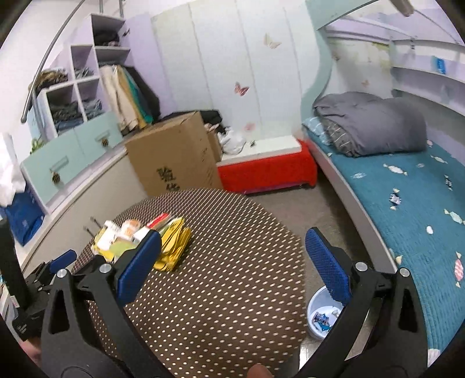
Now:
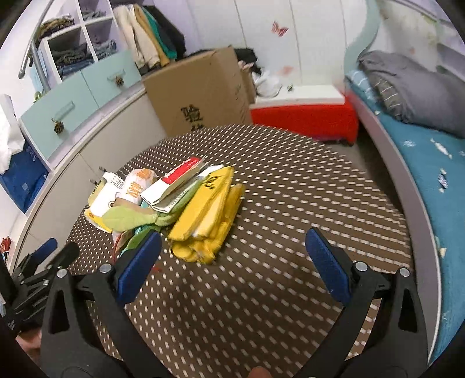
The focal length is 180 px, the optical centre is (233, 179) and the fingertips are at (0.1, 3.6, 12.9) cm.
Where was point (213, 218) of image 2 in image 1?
[173, 244]
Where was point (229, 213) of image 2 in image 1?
[182, 242]
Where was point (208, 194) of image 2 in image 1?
[170, 233]
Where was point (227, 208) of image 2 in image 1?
[181, 239]
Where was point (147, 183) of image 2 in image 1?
[136, 228]
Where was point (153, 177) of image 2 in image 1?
[140, 225]
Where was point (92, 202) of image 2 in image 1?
[97, 240]
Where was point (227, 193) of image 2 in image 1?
[180, 232]
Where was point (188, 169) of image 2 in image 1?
[161, 220]
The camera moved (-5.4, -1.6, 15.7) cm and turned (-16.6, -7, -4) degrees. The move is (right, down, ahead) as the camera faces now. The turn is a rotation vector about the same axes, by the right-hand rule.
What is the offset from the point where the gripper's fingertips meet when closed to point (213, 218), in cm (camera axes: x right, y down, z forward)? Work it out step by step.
In image 1: (173, 244)
Lens distortion: too large to triangulate
Depth by eye ≈ 15.0 cm
Right of the camera = (x - centre x) * depth / focal length = (213 - 233) * 15.0 / 180 = -1.7 cm
Down from the camera = (y - centre y) * depth / focal length = (218 - 179) * 15.0 / 180 = 3.2 cm
From the fingertips = (right, down, depth) - fingertips = (-1.7, 3.2, 15.0) - (0.1, 3.6, 12.9) = (-1.8, -0.4, 2.1) cm
Would the fingertips close on that exact spot? no
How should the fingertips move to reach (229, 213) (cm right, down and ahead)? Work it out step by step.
In image 1: (182, 242)
Lens distortion: too large to triangulate
Depth by eye ≈ 16.8 cm
Right of the camera = (x - centre x) * depth / focal length = (229 - 233) * 16.8 / 180 = -0.4 cm
Down from the camera = (y - centre y) * depth / focal length = (213 - 179) * 16.8 / 180 = 3.2 cm
From the fingertips = (right, down, depth) - fingertips = (-0.4, 3.2, 16.8) - (0.1, 3.6, 12.9) = (-0.5, -0.4, 3.9) cm
Would the fingertips close on that exact spot? no
